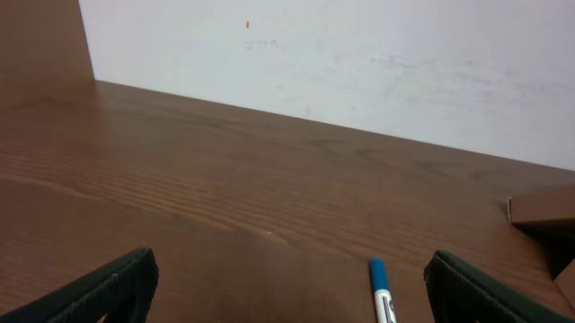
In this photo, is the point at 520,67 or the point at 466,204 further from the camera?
the point at 520,67

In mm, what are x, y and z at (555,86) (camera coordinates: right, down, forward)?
(476, -136, 517)

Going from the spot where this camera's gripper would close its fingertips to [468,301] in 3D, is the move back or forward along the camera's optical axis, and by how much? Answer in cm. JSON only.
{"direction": "back", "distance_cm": 2.1}

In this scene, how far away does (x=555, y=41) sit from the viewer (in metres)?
0.485

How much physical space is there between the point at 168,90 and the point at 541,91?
29.40 inches

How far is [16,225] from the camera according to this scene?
0.298m

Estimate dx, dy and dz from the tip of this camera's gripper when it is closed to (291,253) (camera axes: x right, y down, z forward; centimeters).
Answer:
(0.3, 6.4, 21.7)

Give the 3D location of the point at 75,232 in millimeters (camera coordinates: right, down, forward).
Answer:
(-222, 73, 299)

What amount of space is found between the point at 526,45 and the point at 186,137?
1.981ft

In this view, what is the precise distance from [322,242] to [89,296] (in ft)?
0.934

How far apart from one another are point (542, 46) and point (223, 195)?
58.0 cm

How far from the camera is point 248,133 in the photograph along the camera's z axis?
54.5cm

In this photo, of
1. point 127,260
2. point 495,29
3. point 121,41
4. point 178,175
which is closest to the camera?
point 127,260

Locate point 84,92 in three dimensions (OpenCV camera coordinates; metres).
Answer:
(-0.437, -0.148, 0.615)

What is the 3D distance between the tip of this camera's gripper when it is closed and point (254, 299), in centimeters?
19.1

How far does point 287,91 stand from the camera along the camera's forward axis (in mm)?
611

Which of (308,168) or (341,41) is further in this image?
(341,41)

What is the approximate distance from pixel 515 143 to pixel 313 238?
50.7cm

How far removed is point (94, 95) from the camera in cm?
60.8

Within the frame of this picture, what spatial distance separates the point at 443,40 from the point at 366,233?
1.265 ft

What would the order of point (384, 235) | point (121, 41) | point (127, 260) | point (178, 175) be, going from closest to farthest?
1. point (127, 260)
2. point (384, 235)
3. point (178, 175)
4. point (121, 41)

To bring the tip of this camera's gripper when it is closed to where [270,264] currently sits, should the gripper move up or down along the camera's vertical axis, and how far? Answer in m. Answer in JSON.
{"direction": "down", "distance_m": 0.070}

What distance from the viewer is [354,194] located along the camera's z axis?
0.422 metres

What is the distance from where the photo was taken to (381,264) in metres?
0.299

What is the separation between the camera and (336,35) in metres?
0.540

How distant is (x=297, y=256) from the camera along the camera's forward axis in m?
0.310

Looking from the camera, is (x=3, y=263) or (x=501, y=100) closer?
(x=3, y=263)
